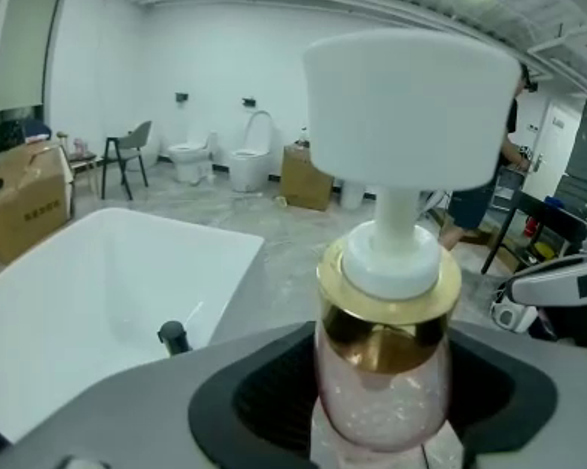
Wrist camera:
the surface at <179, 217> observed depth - 2.12 m
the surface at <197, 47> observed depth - 2.75 m
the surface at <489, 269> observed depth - 1.63 m
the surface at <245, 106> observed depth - 2.98 m
